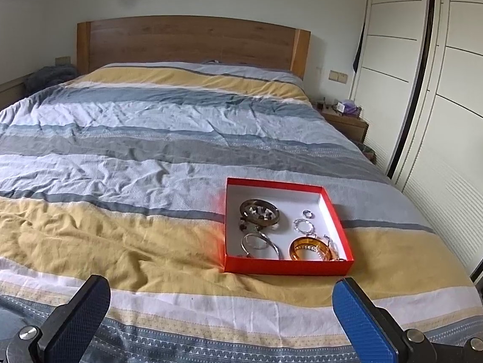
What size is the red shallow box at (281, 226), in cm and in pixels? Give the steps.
Actual span ≈ 21.3 cm
Edges: (224, 225), (343, 229)
Span in pixels = √((343 - 224)² + (229 - 225)²) = 119 px
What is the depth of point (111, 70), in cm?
148.8
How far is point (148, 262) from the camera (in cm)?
37.1
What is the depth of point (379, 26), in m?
1.41
